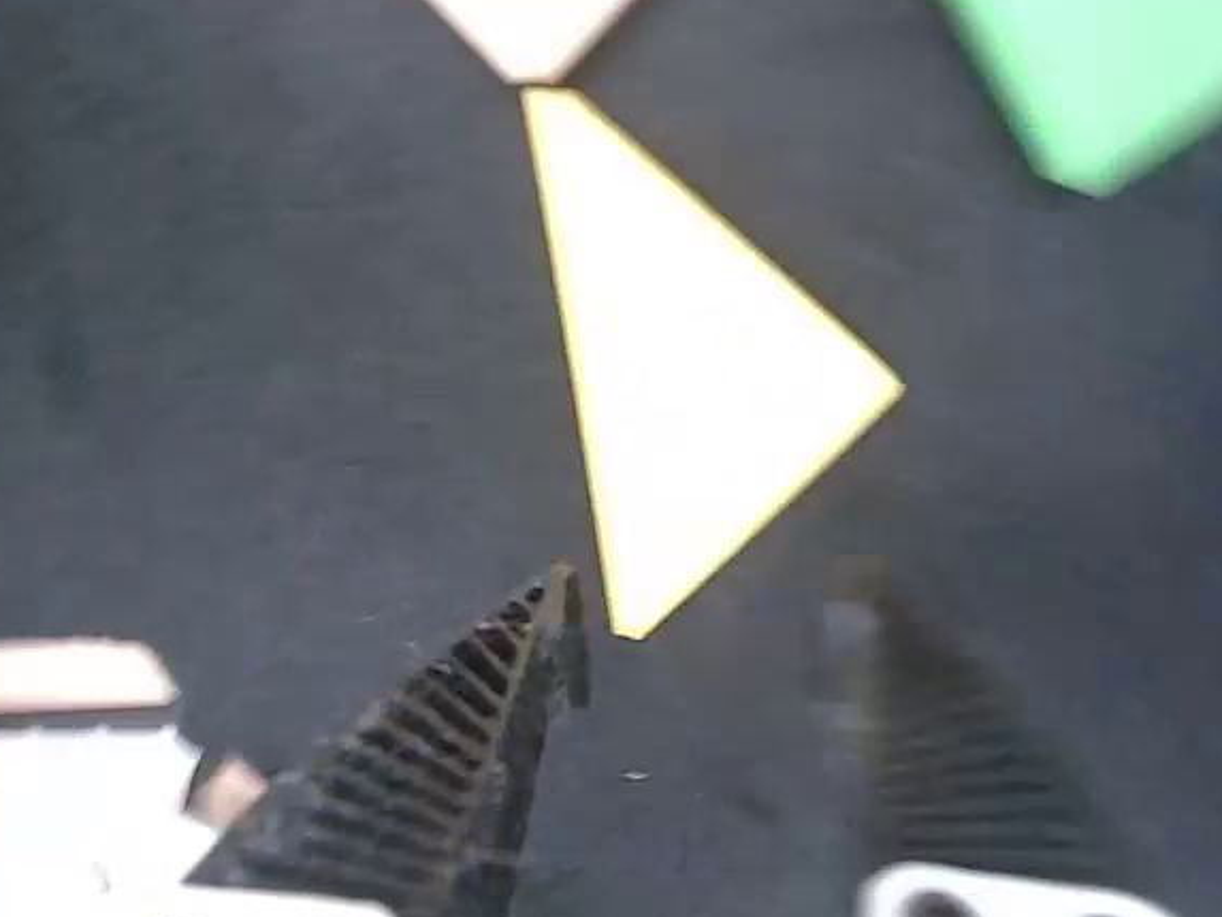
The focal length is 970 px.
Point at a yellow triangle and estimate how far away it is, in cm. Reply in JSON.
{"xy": [687, 378], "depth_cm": 17.2}
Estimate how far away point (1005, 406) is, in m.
0.17
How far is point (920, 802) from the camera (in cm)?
8.9
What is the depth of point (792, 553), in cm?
18.7
